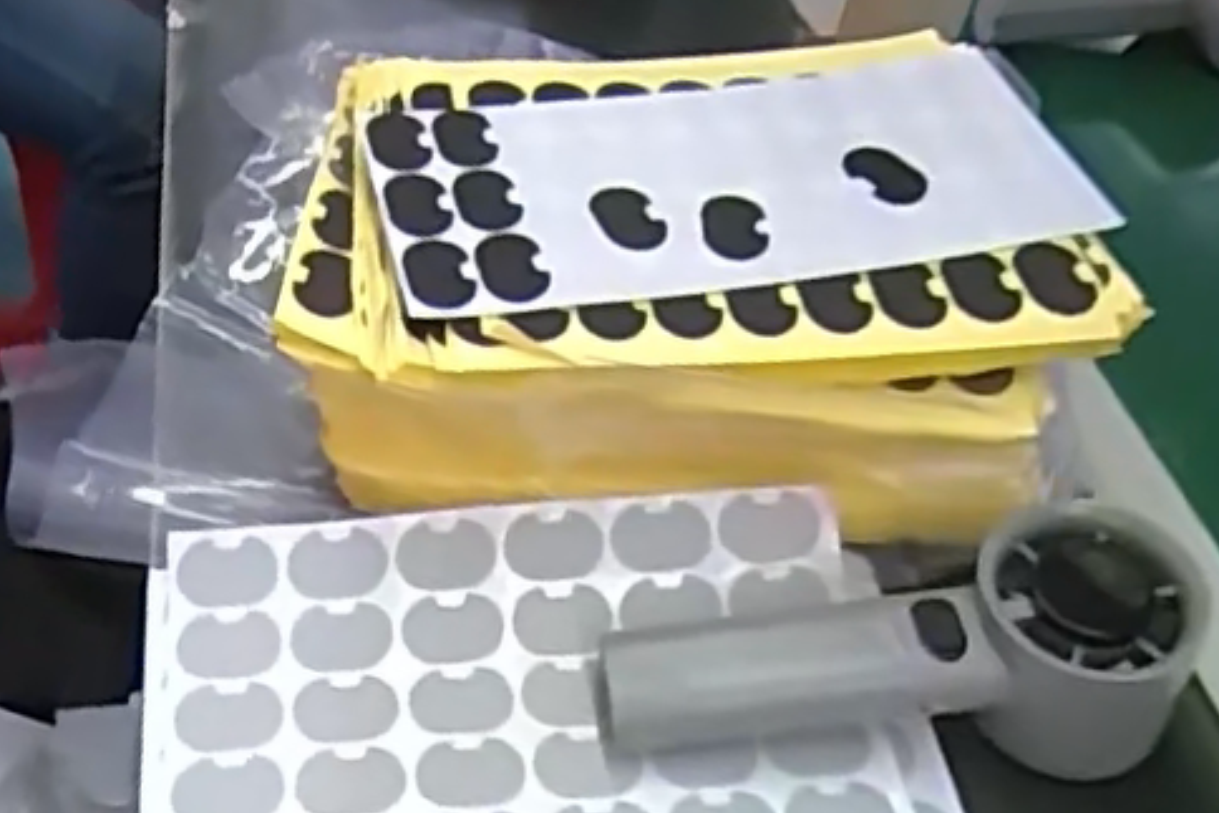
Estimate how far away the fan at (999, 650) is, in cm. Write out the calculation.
Edges: (604, 638), (1194, 673)
Physical size ≈ 16.1 cm
Size in the image = √((1194 - 604)² + (673 - 638)²) = 591 px
Focal length ≈ 1410 px
Depth = focal length × physical size / size in the image = 1410 × 16.1 / 591 = 38.4 cm
